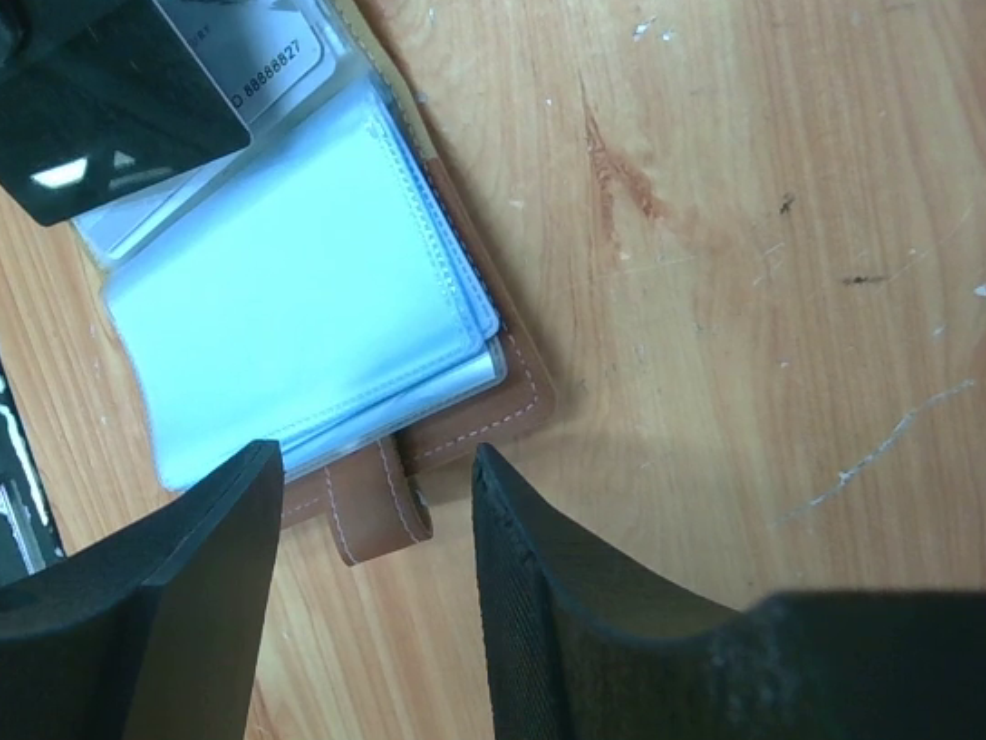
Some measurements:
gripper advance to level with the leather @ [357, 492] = 0.7 cm
